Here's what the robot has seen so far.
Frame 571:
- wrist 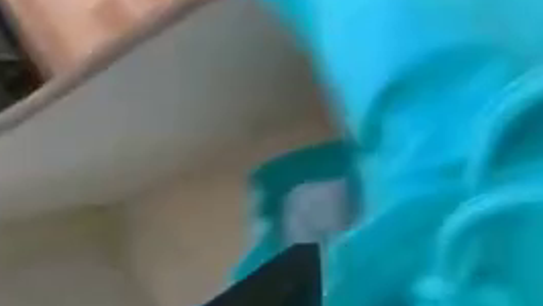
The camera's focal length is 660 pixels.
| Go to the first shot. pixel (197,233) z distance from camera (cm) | 44.5 |
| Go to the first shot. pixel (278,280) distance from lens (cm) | 8.9 |
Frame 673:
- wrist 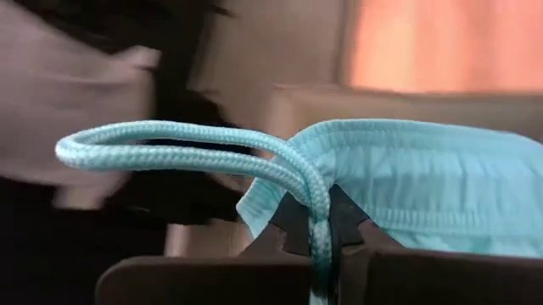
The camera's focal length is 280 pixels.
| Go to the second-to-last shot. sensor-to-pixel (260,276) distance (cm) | 9.1 |
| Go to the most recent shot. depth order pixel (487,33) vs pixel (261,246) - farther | pixel (487,33) |
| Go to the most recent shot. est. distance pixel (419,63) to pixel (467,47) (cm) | 7.2 |
